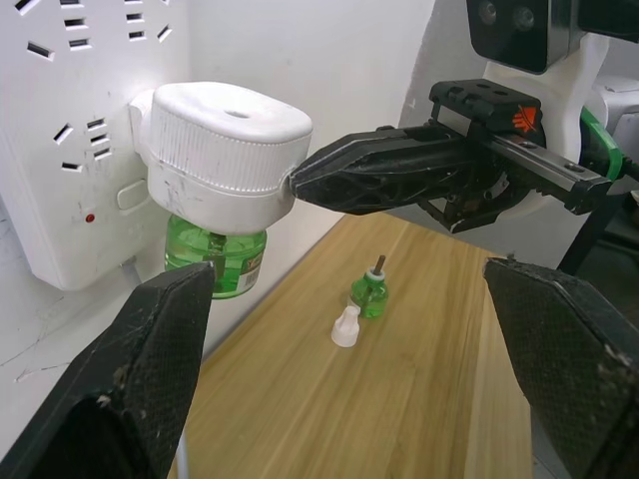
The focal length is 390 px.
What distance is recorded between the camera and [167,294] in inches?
2.97

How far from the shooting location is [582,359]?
0.066 meters

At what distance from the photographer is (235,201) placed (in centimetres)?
13.0

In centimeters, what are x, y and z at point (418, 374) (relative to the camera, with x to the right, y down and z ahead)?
(10.3, 13.5, 38.4)

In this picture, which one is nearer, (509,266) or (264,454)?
(509,266)

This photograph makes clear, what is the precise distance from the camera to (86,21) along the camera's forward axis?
0.429 feet

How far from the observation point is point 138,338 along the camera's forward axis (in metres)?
0.065

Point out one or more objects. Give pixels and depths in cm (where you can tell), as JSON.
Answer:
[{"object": "pale wood tabletop", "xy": [419, 400], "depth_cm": 35.9}, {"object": "small white rounded plastic heater", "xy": [225, 150], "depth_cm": 12.2}, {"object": "small white cap", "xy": [346, 325], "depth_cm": 38.9}, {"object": "translucent green bottle", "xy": [217, 258]}]

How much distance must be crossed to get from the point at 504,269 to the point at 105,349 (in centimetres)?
8.4

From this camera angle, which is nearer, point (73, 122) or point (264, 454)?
point (73, 122)

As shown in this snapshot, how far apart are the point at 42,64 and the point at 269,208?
0.084 metres

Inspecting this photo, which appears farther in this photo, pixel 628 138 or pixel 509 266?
pixel 628 138

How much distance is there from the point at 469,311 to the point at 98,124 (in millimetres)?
447

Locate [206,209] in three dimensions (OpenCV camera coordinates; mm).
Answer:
(-36, -9, 132)

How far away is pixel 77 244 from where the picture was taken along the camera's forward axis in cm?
16.0

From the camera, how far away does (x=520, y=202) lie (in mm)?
171

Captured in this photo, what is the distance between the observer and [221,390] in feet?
1.098
